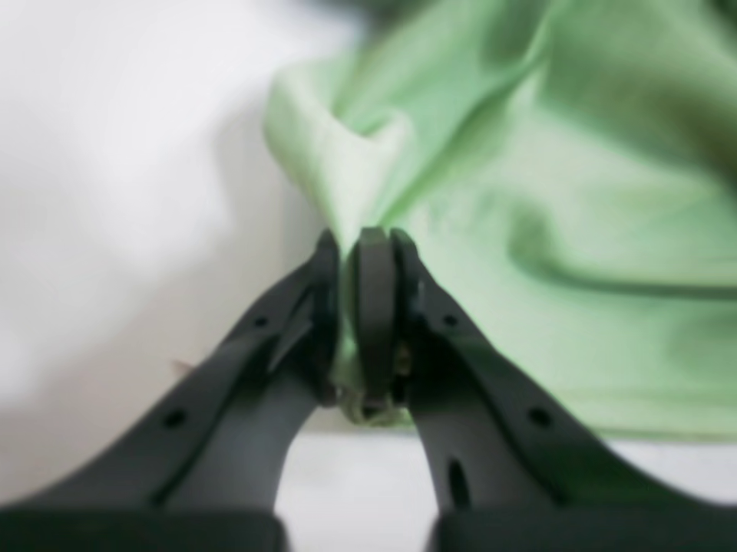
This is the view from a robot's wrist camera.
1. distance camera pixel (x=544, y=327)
156 mm
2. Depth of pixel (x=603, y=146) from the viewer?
164 mm
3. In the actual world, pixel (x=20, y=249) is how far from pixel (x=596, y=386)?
217 mm
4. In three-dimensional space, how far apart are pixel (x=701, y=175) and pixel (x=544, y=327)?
89 mm
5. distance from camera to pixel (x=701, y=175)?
165 mm
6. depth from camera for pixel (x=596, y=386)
155 mm
